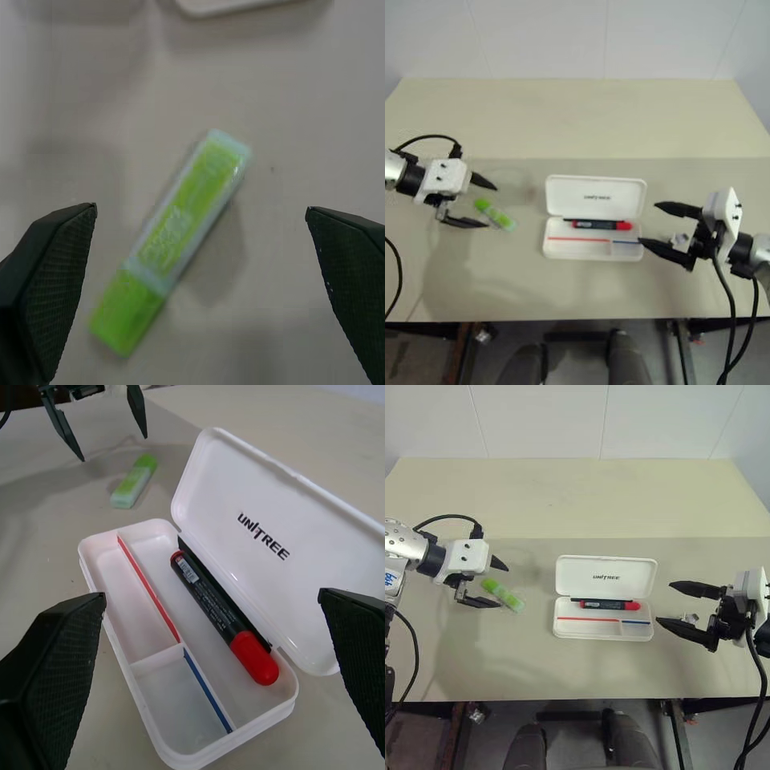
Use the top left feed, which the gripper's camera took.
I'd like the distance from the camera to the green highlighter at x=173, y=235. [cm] 13.9 centimeters.
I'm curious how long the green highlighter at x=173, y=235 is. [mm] 107 millimeters.
